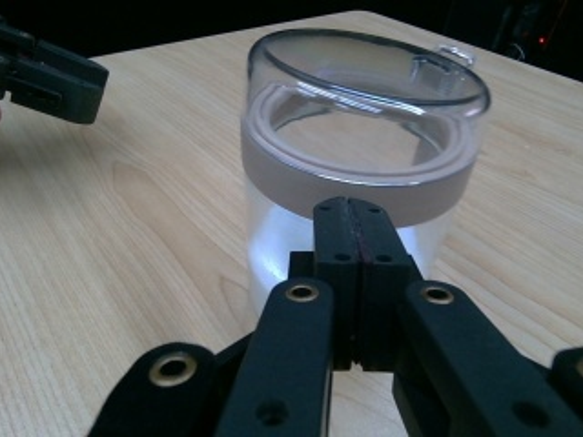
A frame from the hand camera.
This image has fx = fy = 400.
In camera coordinates, pixel 505,188 has a depth of 0.262 m.
In camera coordinates, pixel 582,252 has a depth of 0.218 m.
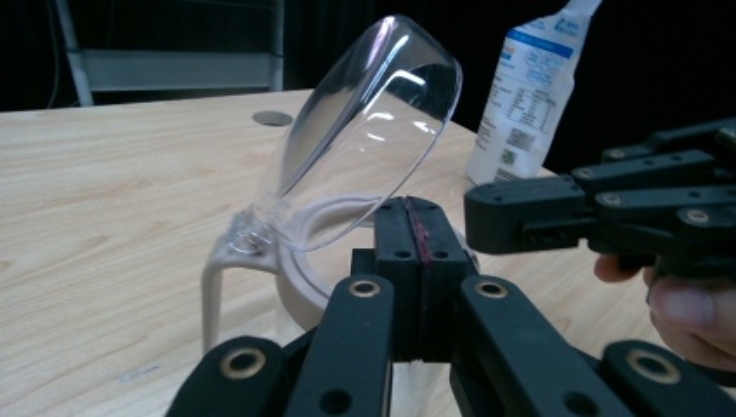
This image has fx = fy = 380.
In camera coordinates, pixel 525,315 has a depth of 0.062 m.
In camera coordinates, pixel 683,284 has a depth of 0.124 m.
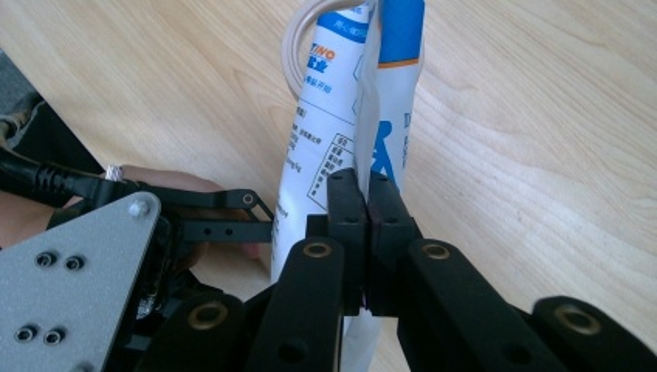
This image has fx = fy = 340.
In camera coordinates, pixel 496,82 has a depth of 0.270 m.
In camera coordinates, pixel 634,36 has a depth of 0.266 m.
